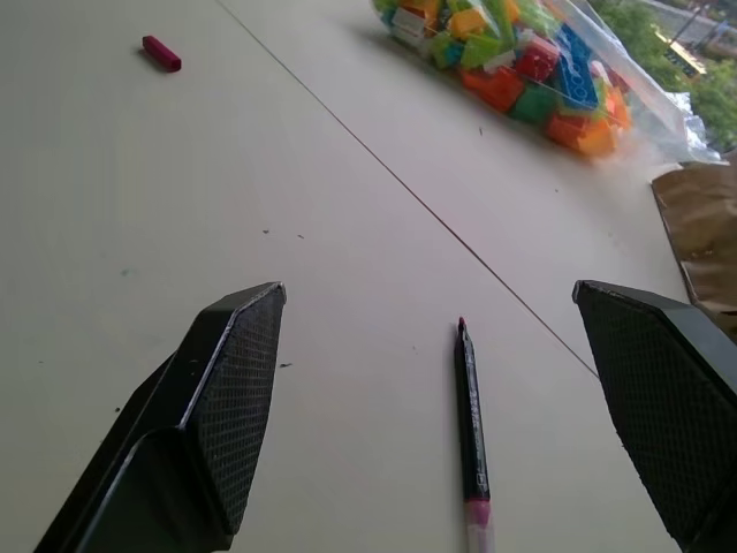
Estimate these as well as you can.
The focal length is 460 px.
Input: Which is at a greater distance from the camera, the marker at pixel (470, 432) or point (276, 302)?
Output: marker at pixel (470, 432)
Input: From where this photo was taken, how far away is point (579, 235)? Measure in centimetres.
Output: 39.8
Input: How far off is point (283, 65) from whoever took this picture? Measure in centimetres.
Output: 39.1
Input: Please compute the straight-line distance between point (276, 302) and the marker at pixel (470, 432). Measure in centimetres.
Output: 16.6
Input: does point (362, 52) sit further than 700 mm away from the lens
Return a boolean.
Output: false
